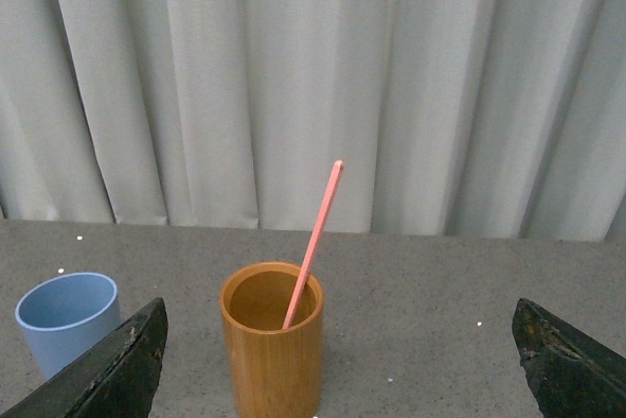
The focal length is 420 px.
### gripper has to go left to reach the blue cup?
yes

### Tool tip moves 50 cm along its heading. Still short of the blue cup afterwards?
no

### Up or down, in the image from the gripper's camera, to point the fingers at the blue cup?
Needs to go down.

